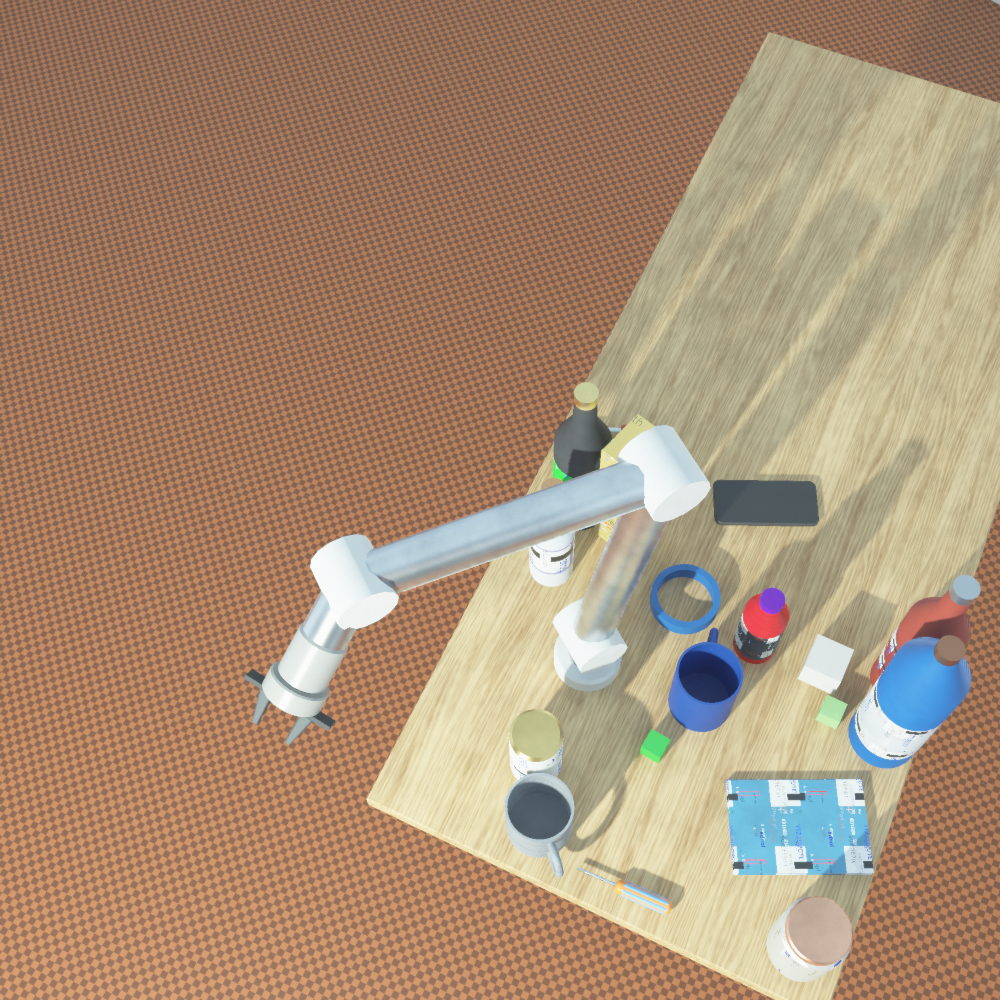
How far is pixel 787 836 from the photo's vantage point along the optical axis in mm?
1604

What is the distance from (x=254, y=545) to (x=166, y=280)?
0.78 metres

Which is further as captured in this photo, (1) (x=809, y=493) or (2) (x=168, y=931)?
(2) (x=168, y=931)

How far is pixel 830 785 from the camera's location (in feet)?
5.36

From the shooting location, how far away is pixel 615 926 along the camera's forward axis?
2.45 meters

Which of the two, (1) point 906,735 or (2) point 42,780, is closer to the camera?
(1) point 906,735

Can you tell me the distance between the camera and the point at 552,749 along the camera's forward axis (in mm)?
1548

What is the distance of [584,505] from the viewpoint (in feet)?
4.31

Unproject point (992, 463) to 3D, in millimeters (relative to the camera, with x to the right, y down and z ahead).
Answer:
(706, -52, 1853)

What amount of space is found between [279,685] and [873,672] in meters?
0.79

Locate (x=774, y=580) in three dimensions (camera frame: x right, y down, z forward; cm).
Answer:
(37.7, 11.1, 177.6)

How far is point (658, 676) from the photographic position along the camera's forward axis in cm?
171.6

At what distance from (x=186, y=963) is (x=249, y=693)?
536 millimetres

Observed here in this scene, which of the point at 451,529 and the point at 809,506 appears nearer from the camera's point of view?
the point at 451,529

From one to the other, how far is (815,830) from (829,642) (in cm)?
24.0

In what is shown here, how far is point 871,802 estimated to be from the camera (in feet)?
5.35

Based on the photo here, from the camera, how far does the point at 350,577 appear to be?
131.7cm
